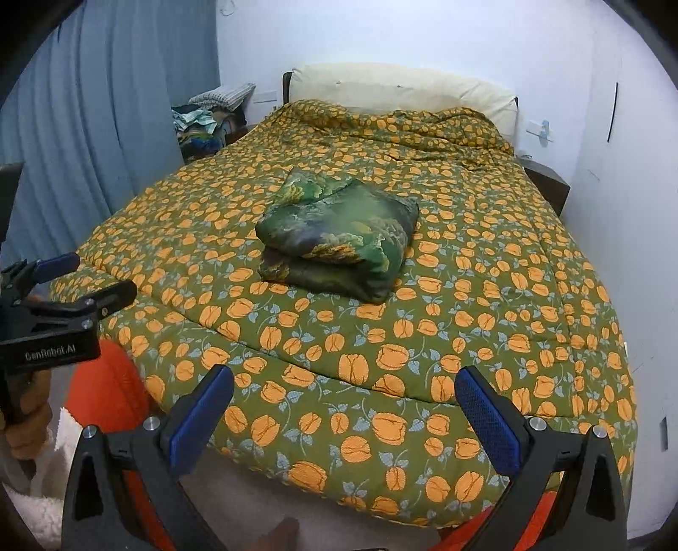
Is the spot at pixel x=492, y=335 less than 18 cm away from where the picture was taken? no
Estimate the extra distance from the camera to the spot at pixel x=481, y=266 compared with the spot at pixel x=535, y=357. 16.9 cm, approximately.
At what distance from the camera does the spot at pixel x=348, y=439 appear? Approximately 30.1 cm.
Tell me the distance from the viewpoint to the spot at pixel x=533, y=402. 31.9 cm.
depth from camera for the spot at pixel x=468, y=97 119.1 cm or so.
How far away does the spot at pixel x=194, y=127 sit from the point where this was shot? Approximately 149.7 cm.
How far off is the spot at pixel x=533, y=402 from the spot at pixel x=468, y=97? approx 175.7 cm
